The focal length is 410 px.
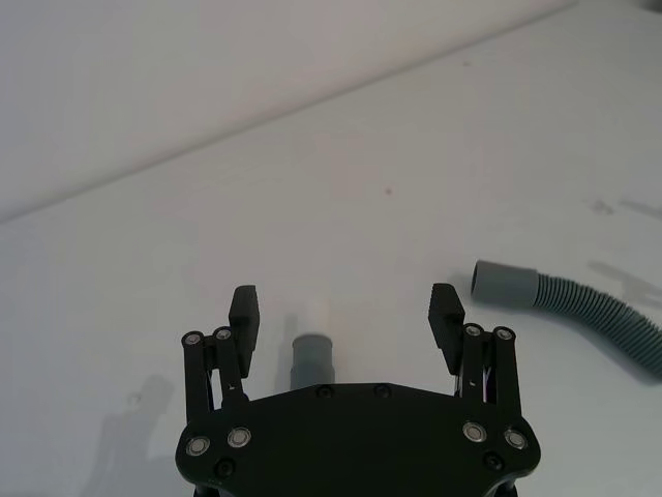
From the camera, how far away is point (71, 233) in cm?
36.5

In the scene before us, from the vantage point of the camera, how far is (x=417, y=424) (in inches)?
4.24

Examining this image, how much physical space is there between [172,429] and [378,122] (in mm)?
402

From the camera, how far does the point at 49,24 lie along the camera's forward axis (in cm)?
30.0

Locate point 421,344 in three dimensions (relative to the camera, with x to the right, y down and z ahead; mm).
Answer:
(67, 69, 299)

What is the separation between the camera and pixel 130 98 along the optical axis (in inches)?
14.51

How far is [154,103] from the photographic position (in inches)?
15.15

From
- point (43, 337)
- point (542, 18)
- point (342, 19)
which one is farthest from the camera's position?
point (542, 18)

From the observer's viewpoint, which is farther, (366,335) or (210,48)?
(210,48)

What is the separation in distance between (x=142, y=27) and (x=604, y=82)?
0.594 meters

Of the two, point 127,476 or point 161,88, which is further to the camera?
point 161,88

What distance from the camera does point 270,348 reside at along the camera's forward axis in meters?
0.291

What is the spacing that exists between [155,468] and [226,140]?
1.099 feet

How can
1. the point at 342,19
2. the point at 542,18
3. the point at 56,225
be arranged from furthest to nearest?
1. the point at 542,18
2. the point at 342,19
3. the point at 56,225

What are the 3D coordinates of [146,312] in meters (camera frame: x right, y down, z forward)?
(-0.140, 0.047, 0.308)

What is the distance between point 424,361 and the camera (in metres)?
0.290

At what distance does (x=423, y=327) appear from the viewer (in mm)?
309

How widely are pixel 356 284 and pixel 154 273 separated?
166mm

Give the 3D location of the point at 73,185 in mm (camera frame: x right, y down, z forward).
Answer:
(-243, -61, 382)

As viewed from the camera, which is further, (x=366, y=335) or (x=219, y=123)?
(x=219, y=123)

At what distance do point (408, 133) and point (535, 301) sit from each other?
0.276m

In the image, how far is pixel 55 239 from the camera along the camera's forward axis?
14.15 inches

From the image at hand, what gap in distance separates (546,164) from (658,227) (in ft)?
0.406
